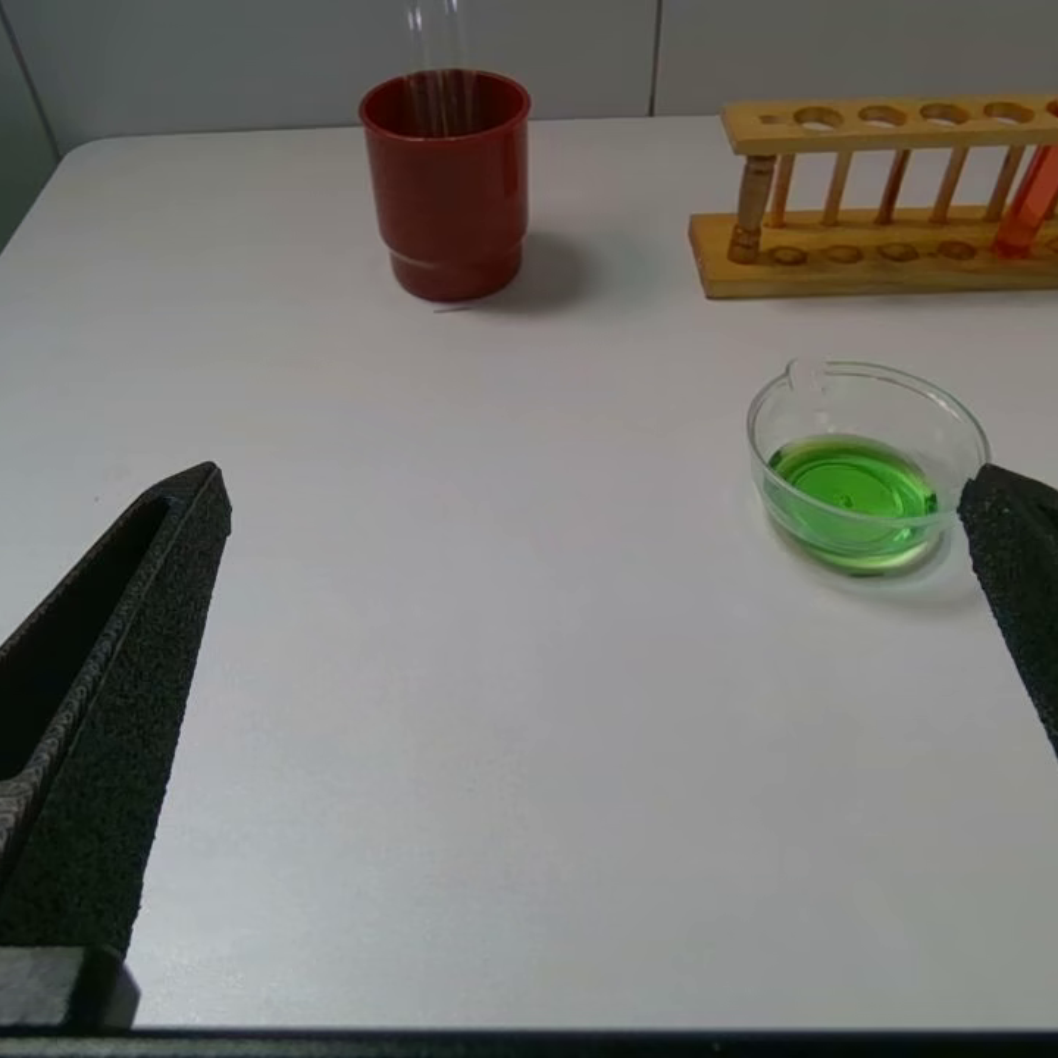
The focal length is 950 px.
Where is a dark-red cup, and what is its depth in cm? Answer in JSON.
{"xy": [445, 178], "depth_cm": 43.7}
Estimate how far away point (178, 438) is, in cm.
42.4
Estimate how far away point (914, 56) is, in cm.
61.3
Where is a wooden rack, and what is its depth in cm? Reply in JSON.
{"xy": [779, 252], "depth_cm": 49.4}
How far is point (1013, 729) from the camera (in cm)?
31.3
